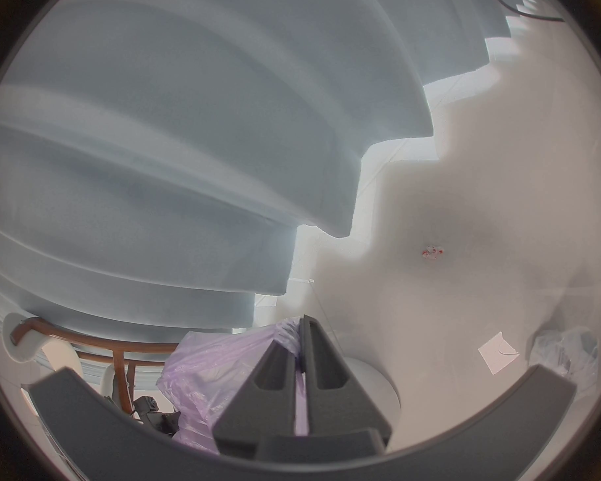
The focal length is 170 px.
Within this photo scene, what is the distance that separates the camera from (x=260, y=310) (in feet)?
1.552

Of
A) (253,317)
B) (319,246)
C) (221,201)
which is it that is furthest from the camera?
(253,317)

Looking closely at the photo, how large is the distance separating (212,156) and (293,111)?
13.0cm

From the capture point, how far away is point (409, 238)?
0.791 ft

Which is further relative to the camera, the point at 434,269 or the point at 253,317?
the point at 253,317

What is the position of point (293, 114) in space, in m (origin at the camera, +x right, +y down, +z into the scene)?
(-0.009, -0.160, 0.185)

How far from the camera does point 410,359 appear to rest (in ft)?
0.633

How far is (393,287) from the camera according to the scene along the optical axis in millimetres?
243

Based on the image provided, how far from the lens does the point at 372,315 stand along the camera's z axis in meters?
0.257

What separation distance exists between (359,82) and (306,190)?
0.166m

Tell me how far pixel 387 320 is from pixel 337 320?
3.74 inches

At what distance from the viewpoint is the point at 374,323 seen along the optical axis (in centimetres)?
25.1

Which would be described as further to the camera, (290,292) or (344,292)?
(290,292)

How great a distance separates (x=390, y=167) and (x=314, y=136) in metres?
0.171

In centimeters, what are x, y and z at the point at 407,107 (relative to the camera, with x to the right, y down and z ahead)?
(15.1, -18.5, 17.5)

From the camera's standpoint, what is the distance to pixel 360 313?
27.2 centimetres

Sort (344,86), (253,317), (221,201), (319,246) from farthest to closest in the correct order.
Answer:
(253,317), (319,246), (221,201), (344,86)

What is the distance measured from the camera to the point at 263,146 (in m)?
0.160

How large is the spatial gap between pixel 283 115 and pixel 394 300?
0.302 m

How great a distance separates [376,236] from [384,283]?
0.083 m

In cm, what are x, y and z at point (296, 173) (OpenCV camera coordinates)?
(-0.5, -7.8, 19.2)

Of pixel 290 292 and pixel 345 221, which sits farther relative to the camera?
pixel 290 292

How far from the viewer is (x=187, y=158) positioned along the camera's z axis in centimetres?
11.6
